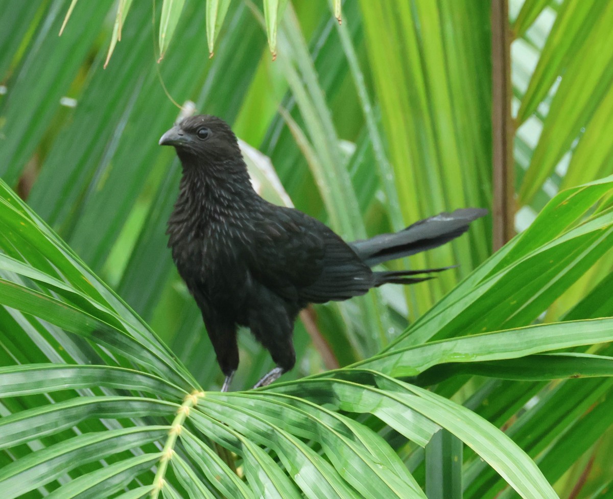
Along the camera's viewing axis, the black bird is 37 in out.
